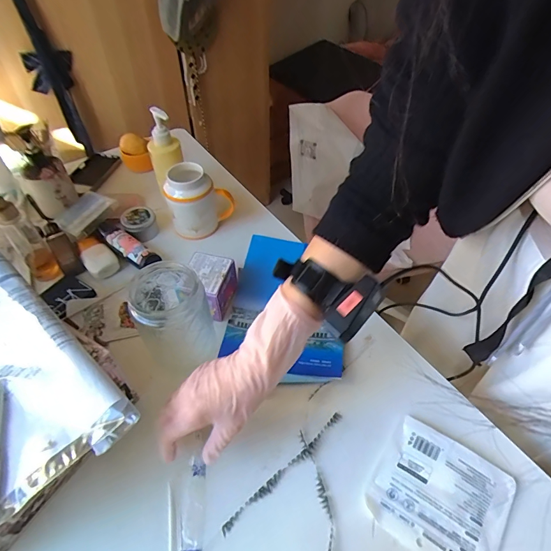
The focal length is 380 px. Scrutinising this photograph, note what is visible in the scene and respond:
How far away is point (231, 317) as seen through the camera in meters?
0.576

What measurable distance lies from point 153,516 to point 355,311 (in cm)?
31.5

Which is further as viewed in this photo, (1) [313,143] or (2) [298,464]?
(1) [313,143]

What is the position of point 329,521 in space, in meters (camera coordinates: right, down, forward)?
(0.058, 0.265, 0.408)

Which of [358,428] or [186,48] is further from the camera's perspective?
[186,48]

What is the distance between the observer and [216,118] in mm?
1380

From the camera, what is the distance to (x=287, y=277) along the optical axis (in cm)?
41.1

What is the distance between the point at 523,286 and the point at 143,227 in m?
0.582

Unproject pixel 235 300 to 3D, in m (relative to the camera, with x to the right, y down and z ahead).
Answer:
(-0.064, 0.040, 0.596)

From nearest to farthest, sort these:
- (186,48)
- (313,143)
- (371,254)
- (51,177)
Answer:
(371,254) → (51,177) → (313,143) → (186,48)

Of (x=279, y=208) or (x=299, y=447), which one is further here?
(x=279, y=208)

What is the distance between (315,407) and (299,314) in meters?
0.168

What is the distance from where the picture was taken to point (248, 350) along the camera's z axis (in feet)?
1.300

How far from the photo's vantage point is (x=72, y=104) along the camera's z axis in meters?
1.054

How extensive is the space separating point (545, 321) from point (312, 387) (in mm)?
279

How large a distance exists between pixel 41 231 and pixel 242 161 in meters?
1.091

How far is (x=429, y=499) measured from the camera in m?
0.416

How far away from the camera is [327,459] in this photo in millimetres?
447

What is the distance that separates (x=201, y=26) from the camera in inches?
45.16

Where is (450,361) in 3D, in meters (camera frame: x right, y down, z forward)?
(0.310, 0.152, 0.670)

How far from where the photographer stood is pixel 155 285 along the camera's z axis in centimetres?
51.8

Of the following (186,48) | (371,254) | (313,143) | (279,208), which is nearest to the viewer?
(371,254)

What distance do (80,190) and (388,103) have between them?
0.668m
